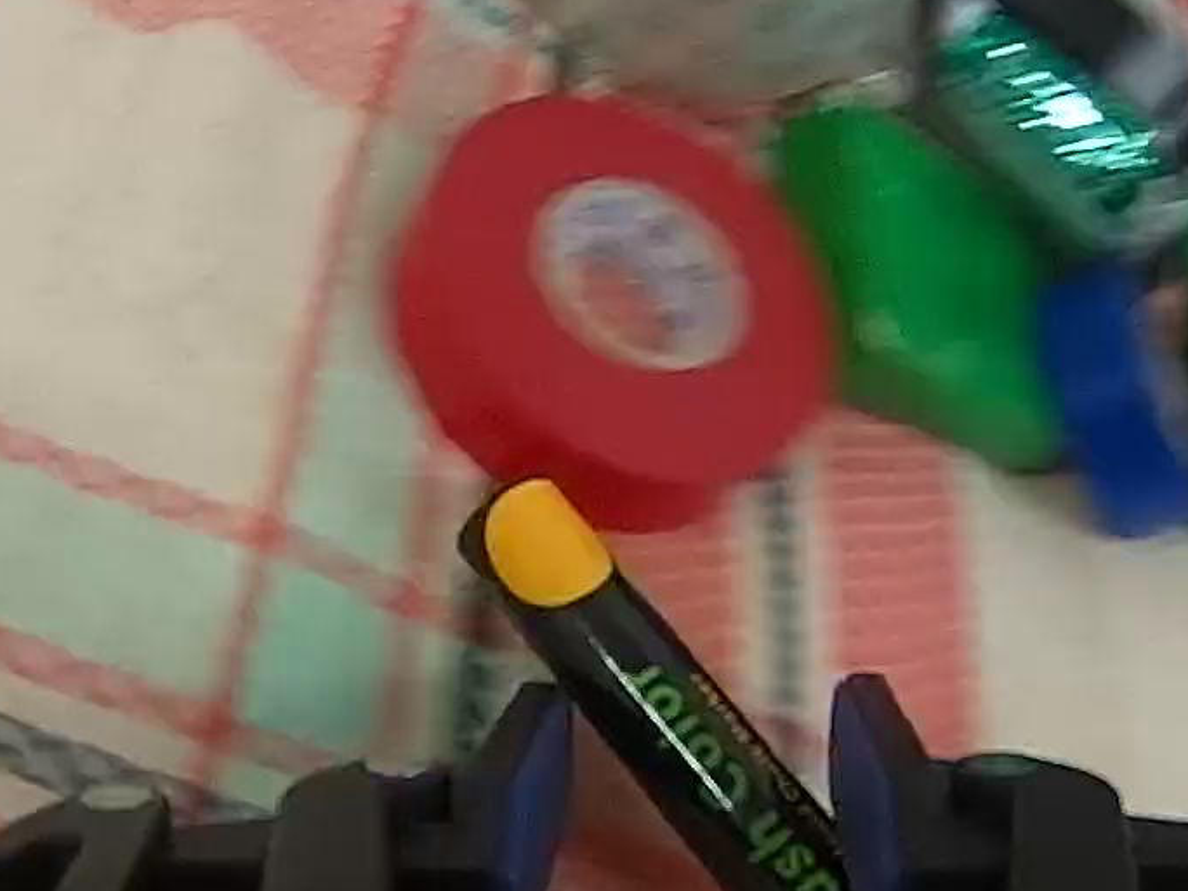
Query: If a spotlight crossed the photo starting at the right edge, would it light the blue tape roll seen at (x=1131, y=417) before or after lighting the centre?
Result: before
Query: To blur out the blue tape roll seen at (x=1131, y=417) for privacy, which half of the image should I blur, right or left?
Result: right
